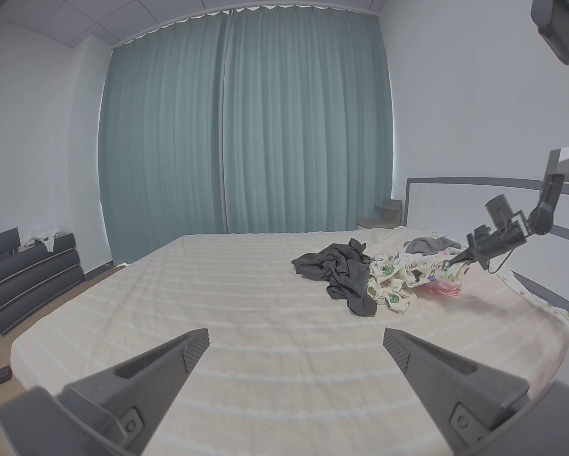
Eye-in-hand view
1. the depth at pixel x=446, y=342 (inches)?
12.0 in
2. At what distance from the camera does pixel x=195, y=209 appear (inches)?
69.3 in
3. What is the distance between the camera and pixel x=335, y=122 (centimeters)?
160.5 cm
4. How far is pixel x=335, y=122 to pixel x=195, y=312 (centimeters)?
182.8 cm
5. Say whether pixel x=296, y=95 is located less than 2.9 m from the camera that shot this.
yes
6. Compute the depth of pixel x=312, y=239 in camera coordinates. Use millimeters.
1303 mm
